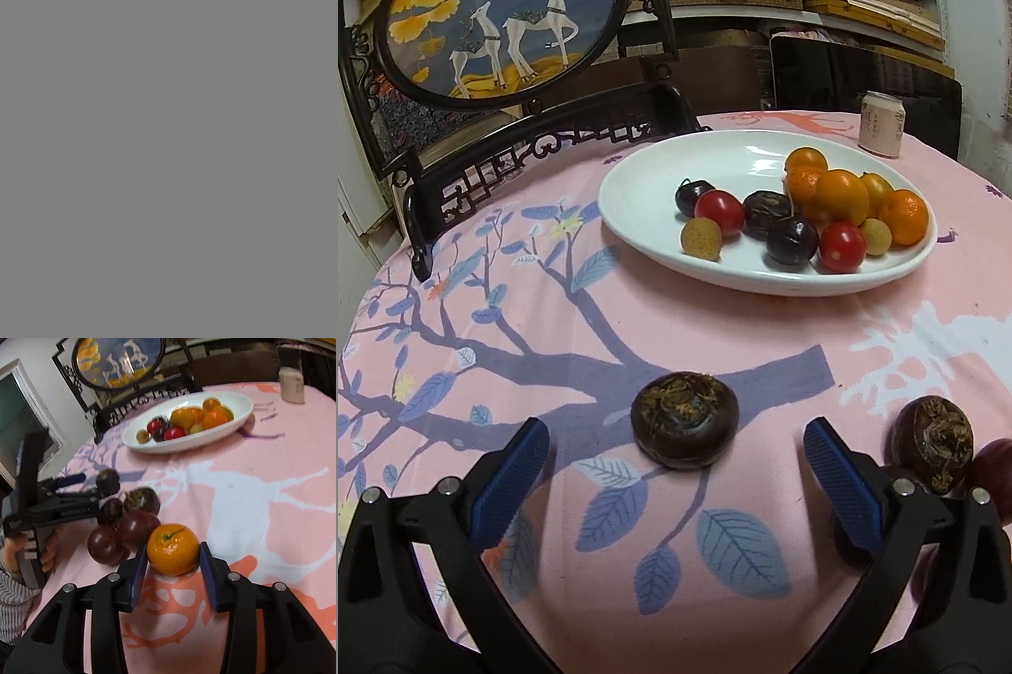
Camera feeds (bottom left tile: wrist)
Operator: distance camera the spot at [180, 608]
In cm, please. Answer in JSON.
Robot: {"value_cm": 10.0}
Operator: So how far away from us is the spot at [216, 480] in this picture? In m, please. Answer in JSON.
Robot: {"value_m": 0.169}
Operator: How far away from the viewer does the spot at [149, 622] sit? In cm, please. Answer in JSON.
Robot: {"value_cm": 9.8}
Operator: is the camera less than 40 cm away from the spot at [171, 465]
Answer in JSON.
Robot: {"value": true}
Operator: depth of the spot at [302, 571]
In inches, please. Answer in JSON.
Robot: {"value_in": 3.1}
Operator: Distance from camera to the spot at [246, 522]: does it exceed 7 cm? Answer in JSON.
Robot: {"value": true}
